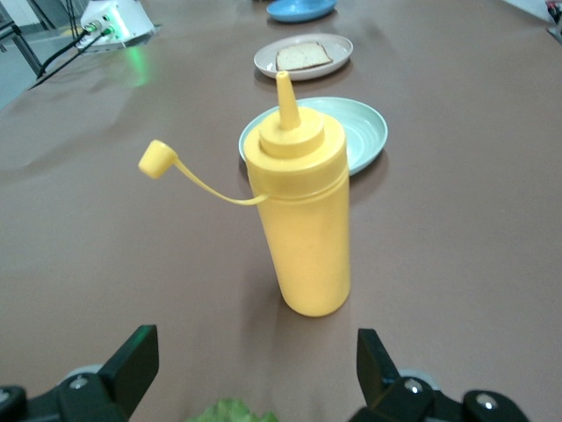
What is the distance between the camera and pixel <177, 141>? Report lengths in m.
Around 0.549m.

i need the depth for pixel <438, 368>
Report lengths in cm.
Around 25.1cm.

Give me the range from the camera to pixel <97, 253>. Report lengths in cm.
About 39.4cm from the camera.

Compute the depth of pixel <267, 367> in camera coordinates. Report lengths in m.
The camera is 0.272m from pixel <267, 367>.

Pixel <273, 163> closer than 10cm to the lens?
No

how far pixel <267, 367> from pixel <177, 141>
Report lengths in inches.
Estimated: 15.7in.

